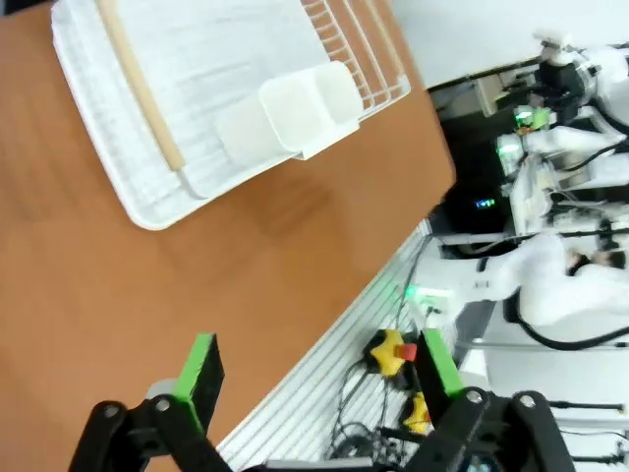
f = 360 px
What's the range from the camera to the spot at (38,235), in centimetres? 28 cm
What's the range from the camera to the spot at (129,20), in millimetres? 337 mm
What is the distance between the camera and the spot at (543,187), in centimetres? 220 cm
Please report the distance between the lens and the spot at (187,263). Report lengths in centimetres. 39 cm
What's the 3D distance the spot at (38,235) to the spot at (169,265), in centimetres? 15 cm
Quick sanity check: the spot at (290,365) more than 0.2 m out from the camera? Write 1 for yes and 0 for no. 1
